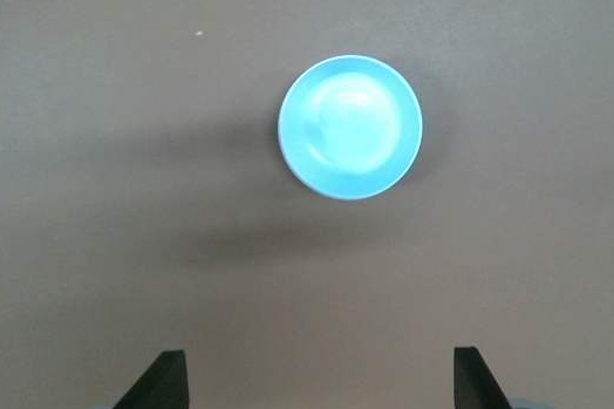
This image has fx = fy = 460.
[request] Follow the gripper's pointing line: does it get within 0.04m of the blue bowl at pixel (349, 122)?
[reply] no
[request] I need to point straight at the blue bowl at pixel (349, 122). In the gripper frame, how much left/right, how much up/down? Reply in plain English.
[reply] To center the blue bowl at pixel (349, 122) on the tool axis, the gripper moves 1.2cm to the right and 9.3cm up.
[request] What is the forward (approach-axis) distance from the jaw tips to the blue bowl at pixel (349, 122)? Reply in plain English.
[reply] In the pointing direction, the distance still to close between the jaws and the blue bowl at pixel (349, 122) is 26.9cm.
